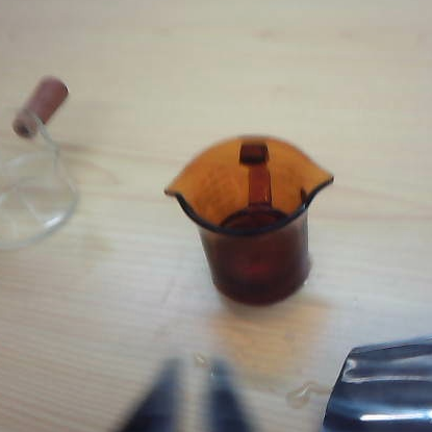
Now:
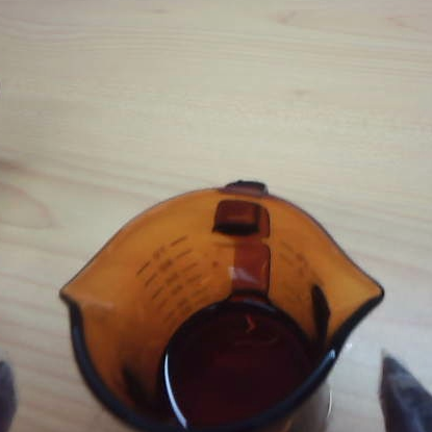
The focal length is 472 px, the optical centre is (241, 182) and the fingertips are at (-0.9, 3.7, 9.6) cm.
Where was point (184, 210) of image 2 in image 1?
[223, 149]
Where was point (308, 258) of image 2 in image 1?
[294, 169]
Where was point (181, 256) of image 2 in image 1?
[221, 178]
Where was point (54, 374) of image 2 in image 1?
[141, 263]
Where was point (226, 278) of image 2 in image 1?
[245, 193]
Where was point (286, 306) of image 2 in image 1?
[281, 207]
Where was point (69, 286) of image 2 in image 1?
[173, 187]
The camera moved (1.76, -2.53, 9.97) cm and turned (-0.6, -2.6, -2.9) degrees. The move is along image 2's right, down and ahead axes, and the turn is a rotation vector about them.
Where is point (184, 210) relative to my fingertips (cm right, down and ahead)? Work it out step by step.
Match in image 1: (223, 149)
Lens distortion: small
With the camera's turn undone = (223, 149) rotated by (0.6, 2.6, 2.9) degrees = (246, 144)
Disparity in y = 144 − 210 = -66 px
Pixels from centre = 144 − 182 = -38 px
Depth = (focal length × move down − pixels from centre × move ahead) ÷ disparity = (472 × (-2.53) − (-38) × 9.97) ÷ (-66) = (-1194.16 − (-378.86)) ÷ (-66) = -815.3 ÷ (-66) = 12.4 cm
Right of the camera = (x − centre x) × depth ÷ focal length = (184 − 241) × 12.4 ÷ 472 = -1.5 cm
Down from the camera = (y − centre y) × depth ÷ focal length = (210 − 182) × 12.4 ÷ 472 = 0.7 cm
From the fingertips = (right, down, depth) − fingertips = (-1.5, 0.7, 12.4) − (-0.9, 3.7, 9.6) = (-0.6, -3.0, 2.8) cm
Between the fingers? no
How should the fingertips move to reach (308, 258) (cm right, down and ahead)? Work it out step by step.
Match in image 1: (294, 169)
Lens distortion: small
With the camera's turn undone = (294, 169) rotated by (0.6, 2.6, 2.9) degrees = (317, 167)
Disparity in y = 167 − 258 = -91 px
Pixels from centre = 167 − 182 = -15 px
Depth = (focal length × move down − pixels from centre × move ahead) ÷ disparity = (472 × (-2.53) − (-15) × 9.97) ÷ (-91) = (-1194.16 − (-149.55)) ÷ (-91) = -1044.61 ÷ (-91) = 11.5 cm
Right of the camera = (x − centre x) × depth ÷ focal length = (308 − 241) × 11.5 ÷ 472 = 1.6 cm
Down from the camera = (y − centre y) × depth ÷ focal length = (258 − 182) × 11.5 ÷ 472 = 1.9 cm
From the fingertips = (right, down, depth) − fingertips = (1.6, 1.9, 11.5) − (-0.9, 3.7, 9.6) = (2.5, -1.8, 1.9) cm
Between the fingers? no
